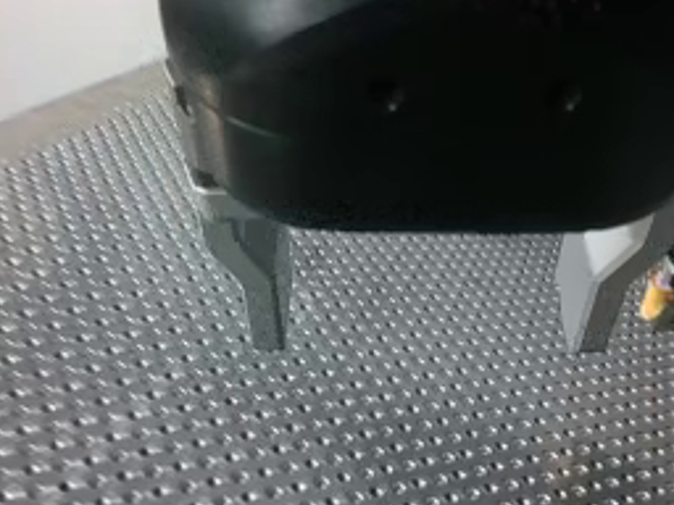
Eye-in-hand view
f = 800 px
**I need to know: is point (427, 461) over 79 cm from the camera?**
Nope

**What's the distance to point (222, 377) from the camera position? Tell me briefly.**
49.0 cm or so.

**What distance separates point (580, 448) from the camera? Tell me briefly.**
About 51.3 cm from the camera.

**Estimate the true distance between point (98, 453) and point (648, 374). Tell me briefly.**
40.8 cm

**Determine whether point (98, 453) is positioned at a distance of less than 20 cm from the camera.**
Nope

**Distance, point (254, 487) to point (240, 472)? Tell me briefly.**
The distance is about 1.3 cm.

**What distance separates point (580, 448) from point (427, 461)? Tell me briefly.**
They're about 11.3 cm apart.

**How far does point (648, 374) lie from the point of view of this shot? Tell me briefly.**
Roughly 60.3 cm from the viewpoint.

